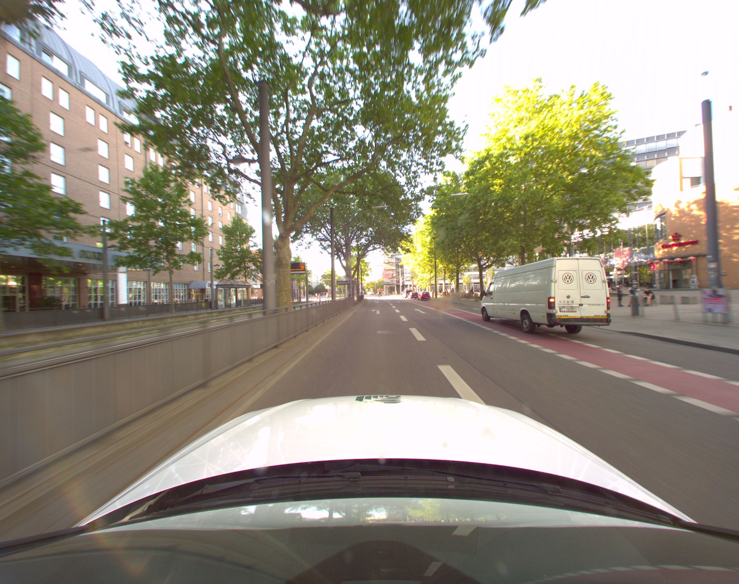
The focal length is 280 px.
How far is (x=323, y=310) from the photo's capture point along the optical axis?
12482 millimetres

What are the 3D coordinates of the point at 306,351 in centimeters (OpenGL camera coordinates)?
(-170, -150, -693)

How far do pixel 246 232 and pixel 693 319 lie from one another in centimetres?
3742

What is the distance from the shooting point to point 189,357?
140 inches

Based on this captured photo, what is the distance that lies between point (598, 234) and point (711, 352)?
2310 cm

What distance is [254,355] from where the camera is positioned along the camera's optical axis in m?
5.35

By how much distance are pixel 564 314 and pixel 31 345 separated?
10.3m

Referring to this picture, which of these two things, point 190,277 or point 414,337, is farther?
point 190,277

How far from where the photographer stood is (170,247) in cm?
2290

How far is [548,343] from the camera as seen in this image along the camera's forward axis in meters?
8.11

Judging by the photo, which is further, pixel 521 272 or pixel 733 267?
pixel 733 267

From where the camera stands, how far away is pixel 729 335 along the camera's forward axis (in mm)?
8089

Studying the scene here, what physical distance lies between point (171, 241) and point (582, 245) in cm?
3469

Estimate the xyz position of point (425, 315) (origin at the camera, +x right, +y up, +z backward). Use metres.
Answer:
(3.20, -1.59, -17.50)

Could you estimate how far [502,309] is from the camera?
39.7 ft

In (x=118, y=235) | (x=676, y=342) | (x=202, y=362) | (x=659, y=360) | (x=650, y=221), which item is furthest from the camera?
(x=650, y=221)

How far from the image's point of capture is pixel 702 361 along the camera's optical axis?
5.95 metres

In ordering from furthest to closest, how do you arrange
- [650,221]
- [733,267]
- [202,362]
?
1. [650,221]
2. [733,267]
3. [202,362]

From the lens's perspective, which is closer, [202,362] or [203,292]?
[202,362]

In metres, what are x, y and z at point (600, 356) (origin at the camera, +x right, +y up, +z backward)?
(5.30, -1.52, -6.48)

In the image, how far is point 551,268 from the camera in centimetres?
884

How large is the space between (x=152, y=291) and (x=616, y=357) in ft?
151

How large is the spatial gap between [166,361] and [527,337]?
960 cm
